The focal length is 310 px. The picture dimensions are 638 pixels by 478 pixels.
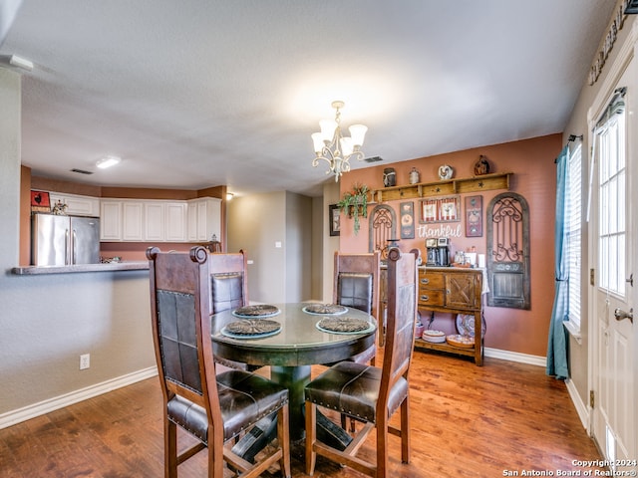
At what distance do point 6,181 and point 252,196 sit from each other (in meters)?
4.91

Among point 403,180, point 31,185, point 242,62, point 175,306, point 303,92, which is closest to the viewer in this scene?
point 175,306

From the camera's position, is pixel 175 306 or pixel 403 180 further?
pixel 403 180

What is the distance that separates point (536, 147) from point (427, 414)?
292 cm

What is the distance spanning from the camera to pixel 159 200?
246 inches

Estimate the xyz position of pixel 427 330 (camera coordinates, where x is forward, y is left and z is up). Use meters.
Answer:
(3.85, -1.33, -1.12)

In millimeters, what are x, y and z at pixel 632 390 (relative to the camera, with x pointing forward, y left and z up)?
(1365, -1366, -662)

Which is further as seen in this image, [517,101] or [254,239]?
[254,239]

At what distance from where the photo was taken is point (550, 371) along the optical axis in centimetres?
289

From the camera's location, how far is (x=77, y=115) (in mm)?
2830

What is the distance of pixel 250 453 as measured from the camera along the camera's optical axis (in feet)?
5.71

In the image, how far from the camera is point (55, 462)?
1.74 m

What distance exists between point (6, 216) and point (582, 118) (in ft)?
13.5

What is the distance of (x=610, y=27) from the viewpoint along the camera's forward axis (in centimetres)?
162

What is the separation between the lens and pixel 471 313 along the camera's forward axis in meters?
3.30

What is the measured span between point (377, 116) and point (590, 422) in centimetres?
269

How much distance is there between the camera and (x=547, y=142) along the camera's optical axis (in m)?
3.28

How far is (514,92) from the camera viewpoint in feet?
7.78

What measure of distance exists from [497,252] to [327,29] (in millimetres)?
2986

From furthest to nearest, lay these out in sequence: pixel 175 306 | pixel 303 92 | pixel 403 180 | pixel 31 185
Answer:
pixel 31 185, pixel 403 180, pixel 303 92, pixel 175 306

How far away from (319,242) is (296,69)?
17.2 ft

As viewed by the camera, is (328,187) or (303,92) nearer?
(303,92)

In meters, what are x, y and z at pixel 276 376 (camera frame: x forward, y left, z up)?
(1.96, 0.27, -0.87)
